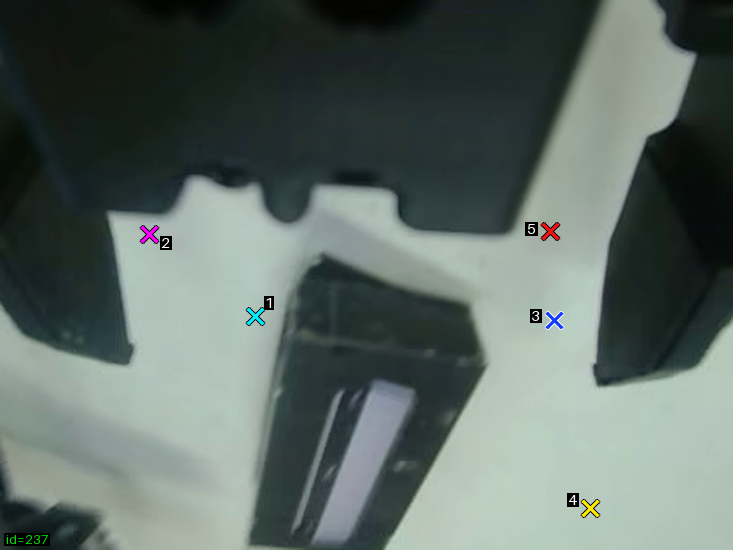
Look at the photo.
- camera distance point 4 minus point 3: 0.026 m
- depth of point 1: 0.202 m
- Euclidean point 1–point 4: 0.141 m
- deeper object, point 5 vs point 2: point 2
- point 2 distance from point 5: 0.148 m
